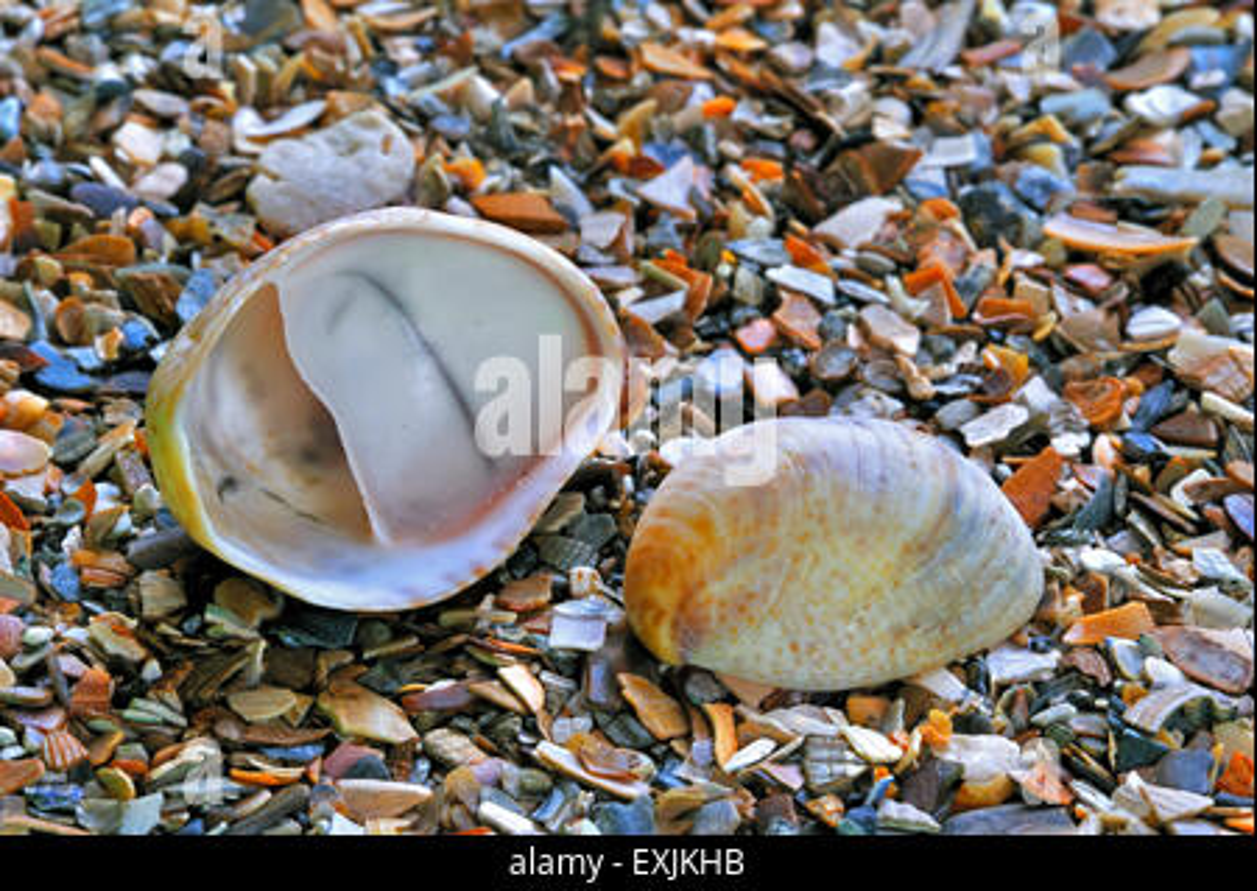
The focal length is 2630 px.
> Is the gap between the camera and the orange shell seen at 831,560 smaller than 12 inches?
Yes.
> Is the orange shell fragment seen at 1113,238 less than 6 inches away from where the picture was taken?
No.
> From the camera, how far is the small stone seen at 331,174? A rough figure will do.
10 inches.
